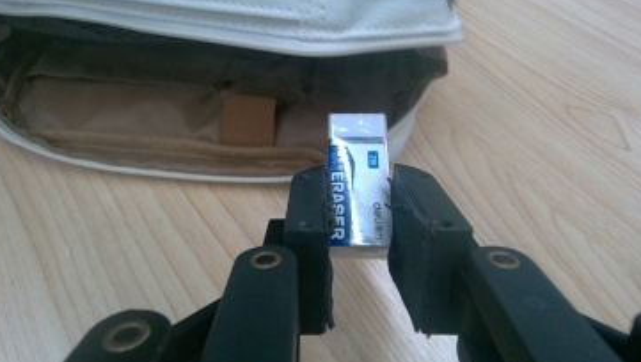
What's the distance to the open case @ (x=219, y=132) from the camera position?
about 176 millimetres

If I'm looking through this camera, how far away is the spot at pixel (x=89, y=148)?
about 183 millimetres

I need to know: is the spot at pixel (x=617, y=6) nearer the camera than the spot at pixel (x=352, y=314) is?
no

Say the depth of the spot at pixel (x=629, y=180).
about 157 millimetres

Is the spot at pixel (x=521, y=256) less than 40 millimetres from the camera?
no

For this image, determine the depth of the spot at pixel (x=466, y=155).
about 170 millimetres

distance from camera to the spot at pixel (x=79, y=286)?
about 154 millimetres

